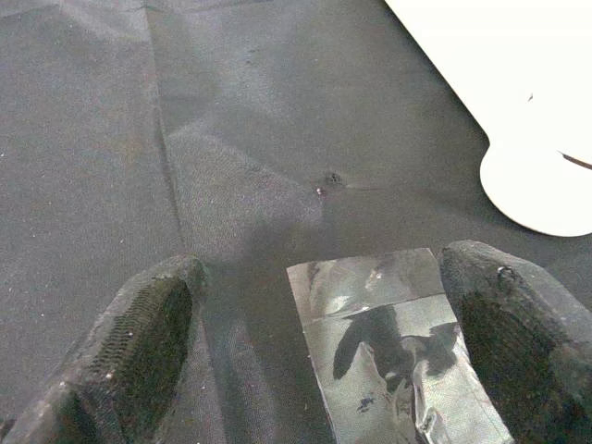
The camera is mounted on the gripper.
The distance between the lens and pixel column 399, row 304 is 0.129 m.
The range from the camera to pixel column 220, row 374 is 0.119 m.
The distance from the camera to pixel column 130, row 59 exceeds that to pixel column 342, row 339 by 0.086 m.
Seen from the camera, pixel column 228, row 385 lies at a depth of 0.118 m.
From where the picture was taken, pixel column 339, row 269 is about 0.139 m away.
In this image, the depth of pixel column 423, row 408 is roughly 0.110 m.
